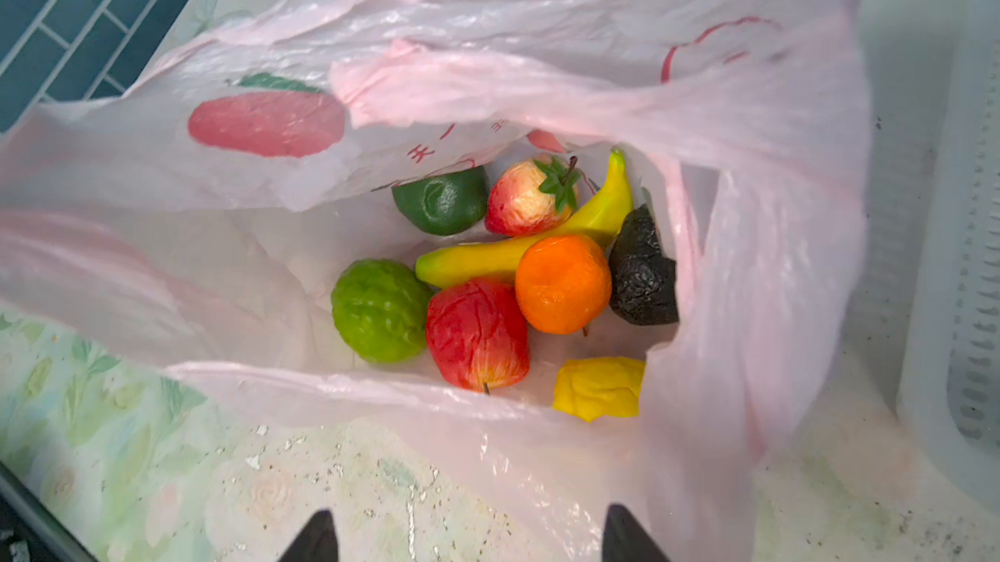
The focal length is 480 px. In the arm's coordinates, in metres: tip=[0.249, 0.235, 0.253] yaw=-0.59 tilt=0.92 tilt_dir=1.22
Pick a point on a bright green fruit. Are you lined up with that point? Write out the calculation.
Bright green fruit: at (382, 299)
Where the gripper would land if lowered straight down: (569, 498)
Offset right in the image ≈ -0.103 m
Offset up in the image ≈ 0.108 m
Image right, in the arm's axes = (cos(yaw), sin(yaw)) = (cos(-0.59), sin(-0.59)) = (0.831, -0.556)
Image up, in the arm's axes = (-sin(yaw), cos(yaw)) = (0.556, 0.831)
Move = offset right · image right + offset up · image up = -0.103 · (0.831, -0.556) + 0.108 · (0.556, 0.831) = (-0.026, 0.147) m
Goal = tip + move = (0.249, 0.235) + (-0.026, 0.147) = (0.223, 0.382) m
Distance to move = √((-0.026)² + 0.147²) = 0.149 m
Lined up (within 0.02 m)? 0.149 ≥ 0.02, so no
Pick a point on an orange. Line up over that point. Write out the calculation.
Orange: at (561, 272)
Where the gripper would land if lowered straight down: (569, 498)
Offset right in the image ≈ 0.013 m
Offset up in the image ≈ 0.111 m
Image right, in the arm's axes = (cos(yaw), sin(yaw)) = (cos(-0.59), sin(-0.59)) = (0.831, -0.556)
Image up, in the arm's axes = (-sin(yaw), cos(yaw)) = (0.556, 0.831)
Move = offset right · image right + offset up · image up = 0.013 · (0.831, -0.556) + 0.111 · (0.556, 0.831) = (0.073, 0.085) m
Goal = tip + move = (0.249, 0.235) + (0.073, 0.085) = (0.322, 0.320) m
Distance to move = √(0.073² + 0.085²) = 0.112 m
Lined up before the move (within 0.02 m)? 0.112 ≥ 0.02, so no
